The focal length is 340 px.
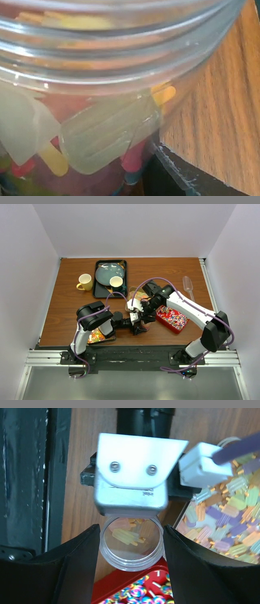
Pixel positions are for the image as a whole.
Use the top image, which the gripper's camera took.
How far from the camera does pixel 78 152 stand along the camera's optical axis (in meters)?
0.080

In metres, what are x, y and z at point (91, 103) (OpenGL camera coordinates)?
(-0.007, -0.001, -0.063)

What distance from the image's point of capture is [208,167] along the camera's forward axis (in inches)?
6.61

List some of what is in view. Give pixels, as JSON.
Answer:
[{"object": "clear plastic jar", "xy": [83, 101]}]

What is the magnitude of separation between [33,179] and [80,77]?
0.052 metres

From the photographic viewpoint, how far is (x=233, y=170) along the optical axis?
0.558 ft

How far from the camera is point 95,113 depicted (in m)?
0.066

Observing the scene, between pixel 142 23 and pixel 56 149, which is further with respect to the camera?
pixel 56 149

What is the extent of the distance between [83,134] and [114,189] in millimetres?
46

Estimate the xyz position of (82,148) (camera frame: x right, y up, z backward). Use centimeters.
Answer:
(-1.1, -1.2, -7.9)

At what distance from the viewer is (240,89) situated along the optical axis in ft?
0.654

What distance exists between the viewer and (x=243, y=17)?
234mm

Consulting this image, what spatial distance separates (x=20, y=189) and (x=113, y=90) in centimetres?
6.6

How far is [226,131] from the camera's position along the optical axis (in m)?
0.182

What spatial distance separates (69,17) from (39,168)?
54mm

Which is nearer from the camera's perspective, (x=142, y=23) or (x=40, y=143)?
(x=142, y=23)

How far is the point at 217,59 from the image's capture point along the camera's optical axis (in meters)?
0.208

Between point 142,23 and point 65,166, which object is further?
point 65,166
